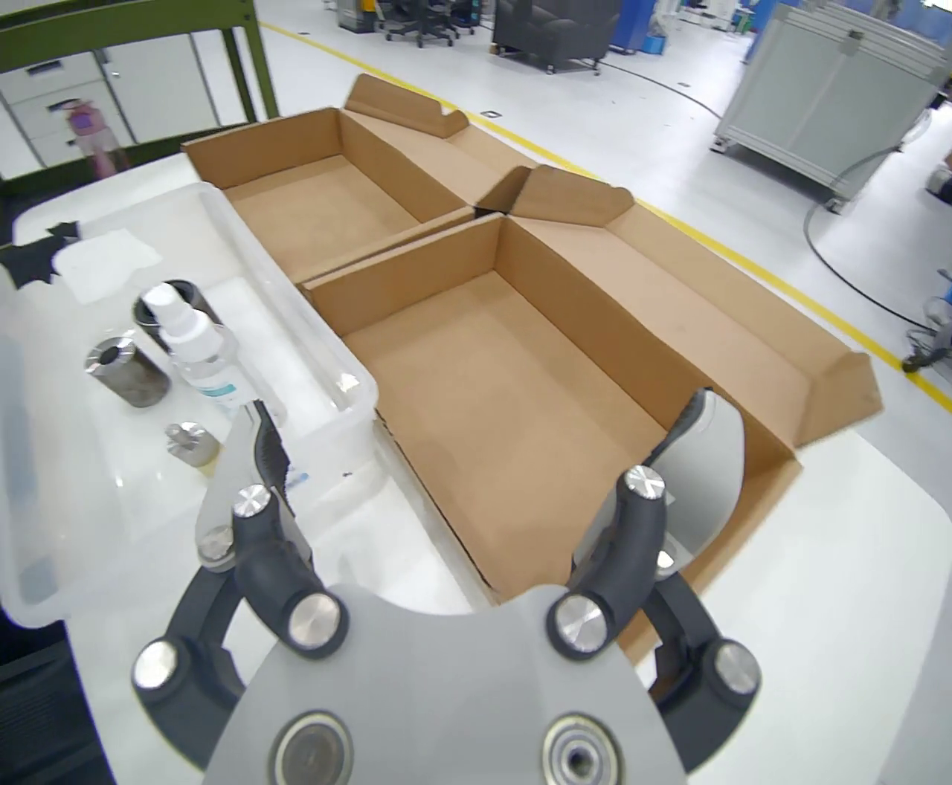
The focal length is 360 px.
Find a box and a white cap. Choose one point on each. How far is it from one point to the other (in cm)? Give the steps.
Box: at (533, 347), depth ≈ 35.6 cm
White cap: at (190, 334), depth ≈ 20.3 cm
Gap across the image ≈ 22.9 cm
Depth gap = 35.6 - 20.3 = 15.3 cm
Distance = √(gap across the image² + depth gap²) = √(22.9² + 15.3²) = 27.5 cm
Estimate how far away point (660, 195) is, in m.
1.799
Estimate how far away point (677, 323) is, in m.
0.318
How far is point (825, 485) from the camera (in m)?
0.284
